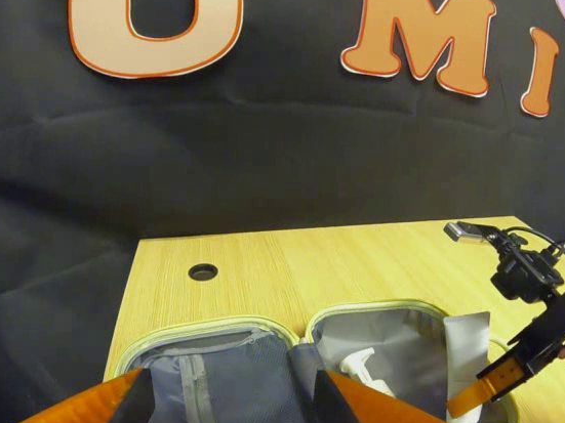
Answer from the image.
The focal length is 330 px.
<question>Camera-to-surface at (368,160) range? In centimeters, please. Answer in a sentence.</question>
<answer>In camera coordinates, the surface at (368,160) has a depth of 67.8 centimetres.</answer>
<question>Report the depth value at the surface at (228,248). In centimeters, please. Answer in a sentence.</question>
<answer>The range from the camera to the surface at (228,248) is 71.4 centimetres.</answer>
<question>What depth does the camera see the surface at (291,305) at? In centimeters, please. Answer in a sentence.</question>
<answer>The estimated depth of the surface at (291,305) from the camera is 55.5 centimetres.</answer>
